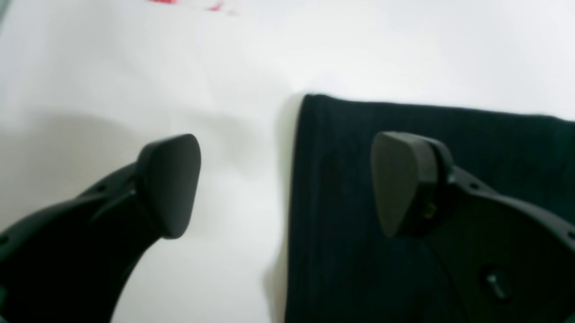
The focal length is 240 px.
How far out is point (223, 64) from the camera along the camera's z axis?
204 millimetres

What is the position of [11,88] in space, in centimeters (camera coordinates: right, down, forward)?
(-26.0, -7.0, 22.0)

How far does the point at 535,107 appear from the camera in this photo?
0.18 metres

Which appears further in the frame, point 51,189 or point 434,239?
point 51,189

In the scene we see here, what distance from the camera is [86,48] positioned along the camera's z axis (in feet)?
0.72

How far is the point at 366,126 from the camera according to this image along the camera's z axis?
18.4 cm

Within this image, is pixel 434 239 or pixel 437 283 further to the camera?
pixel 437 283

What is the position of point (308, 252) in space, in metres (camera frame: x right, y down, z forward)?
(0.012, 0.063, 0.174)

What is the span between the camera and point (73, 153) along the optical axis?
20.5 cm

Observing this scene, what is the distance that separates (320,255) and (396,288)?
0.183 ft

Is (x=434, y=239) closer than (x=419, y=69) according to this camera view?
Yes

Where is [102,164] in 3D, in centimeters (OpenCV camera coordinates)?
(-15.7, 0.1, 20.1)

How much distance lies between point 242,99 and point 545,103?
227 millimetres

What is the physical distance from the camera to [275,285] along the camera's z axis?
175 mm

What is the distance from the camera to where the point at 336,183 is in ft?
0.59

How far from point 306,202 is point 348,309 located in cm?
7.8

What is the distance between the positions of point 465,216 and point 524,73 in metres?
0.19

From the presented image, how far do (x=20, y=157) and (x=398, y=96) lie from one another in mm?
322

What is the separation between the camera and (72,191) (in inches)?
7.83

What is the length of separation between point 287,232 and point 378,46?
161 millimetres

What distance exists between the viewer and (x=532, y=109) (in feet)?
0.58
